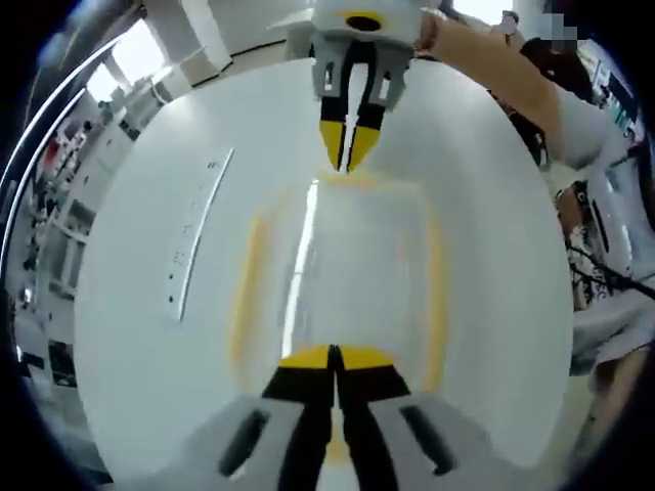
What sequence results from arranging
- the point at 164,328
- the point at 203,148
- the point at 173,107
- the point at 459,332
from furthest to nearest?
the point at 173,107
the point at 203,148
the point at 164,328
the point at 459,332

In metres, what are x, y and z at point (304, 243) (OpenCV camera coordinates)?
(-0.031, -0.002, 0.240)

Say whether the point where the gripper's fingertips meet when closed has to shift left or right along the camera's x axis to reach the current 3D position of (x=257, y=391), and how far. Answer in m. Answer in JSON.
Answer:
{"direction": "left", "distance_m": 0.078}

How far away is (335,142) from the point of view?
16.9cm

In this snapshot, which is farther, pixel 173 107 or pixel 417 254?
pixel 173 107

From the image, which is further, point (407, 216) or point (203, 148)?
point (203, 148)

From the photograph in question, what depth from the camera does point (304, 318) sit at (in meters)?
0.210

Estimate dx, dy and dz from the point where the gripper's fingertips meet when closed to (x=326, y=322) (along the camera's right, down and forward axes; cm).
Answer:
(-0.2, 2.7, 8.2)

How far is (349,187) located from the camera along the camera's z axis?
262 mm

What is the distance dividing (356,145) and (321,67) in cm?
7.8

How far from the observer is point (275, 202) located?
0.267m

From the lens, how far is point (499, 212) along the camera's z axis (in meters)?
0.225

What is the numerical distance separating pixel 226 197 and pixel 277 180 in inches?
3.20

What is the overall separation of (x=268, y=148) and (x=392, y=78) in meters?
0.233

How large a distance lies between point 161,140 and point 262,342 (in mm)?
617

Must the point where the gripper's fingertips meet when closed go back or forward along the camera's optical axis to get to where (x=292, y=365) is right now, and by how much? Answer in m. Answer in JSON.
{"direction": "back", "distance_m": 0.044}

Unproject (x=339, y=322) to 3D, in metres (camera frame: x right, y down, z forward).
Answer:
(0.007, 0.077, 0.205)

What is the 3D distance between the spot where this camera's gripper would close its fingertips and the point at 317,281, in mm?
100

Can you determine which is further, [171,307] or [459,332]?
[171,307]

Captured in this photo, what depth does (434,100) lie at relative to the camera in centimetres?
32.7

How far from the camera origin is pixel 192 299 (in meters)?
0.231

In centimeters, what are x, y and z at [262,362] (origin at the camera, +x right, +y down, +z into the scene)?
(-7.3, 12.4, 19.6)

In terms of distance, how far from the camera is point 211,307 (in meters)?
0.224

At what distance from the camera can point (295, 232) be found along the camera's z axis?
9.72 inches

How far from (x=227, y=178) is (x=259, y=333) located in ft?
0.769

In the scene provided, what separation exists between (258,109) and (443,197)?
0.391m

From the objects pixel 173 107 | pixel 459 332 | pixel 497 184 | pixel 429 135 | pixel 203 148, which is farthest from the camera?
pixel 173 107
